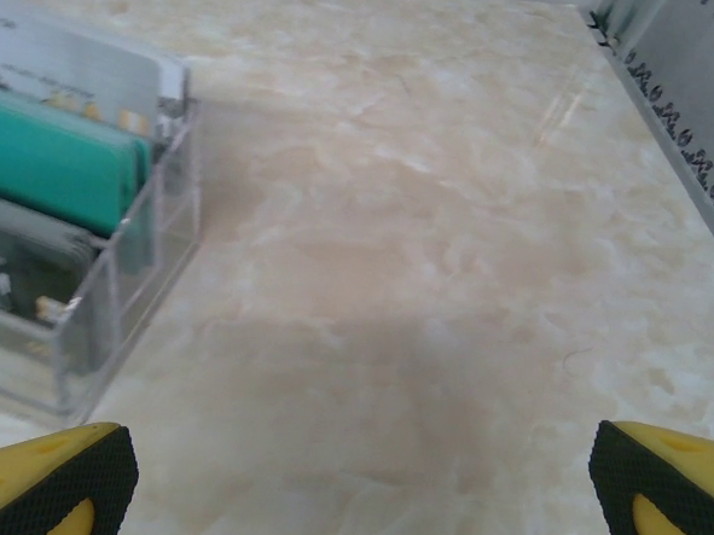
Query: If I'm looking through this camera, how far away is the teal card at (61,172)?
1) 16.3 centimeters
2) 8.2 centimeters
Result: 1
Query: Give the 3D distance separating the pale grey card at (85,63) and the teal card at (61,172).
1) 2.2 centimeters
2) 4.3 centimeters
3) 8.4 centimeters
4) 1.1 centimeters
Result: 2
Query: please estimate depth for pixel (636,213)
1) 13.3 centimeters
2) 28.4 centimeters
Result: 2
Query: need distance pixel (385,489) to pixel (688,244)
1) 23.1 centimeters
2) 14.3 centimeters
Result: 1
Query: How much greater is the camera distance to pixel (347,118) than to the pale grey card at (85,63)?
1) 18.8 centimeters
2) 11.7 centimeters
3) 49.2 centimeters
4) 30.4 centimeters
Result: 2
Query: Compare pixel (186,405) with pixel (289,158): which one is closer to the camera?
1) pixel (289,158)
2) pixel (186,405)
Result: 2
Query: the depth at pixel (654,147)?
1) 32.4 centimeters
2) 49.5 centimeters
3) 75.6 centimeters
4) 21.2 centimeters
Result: 1
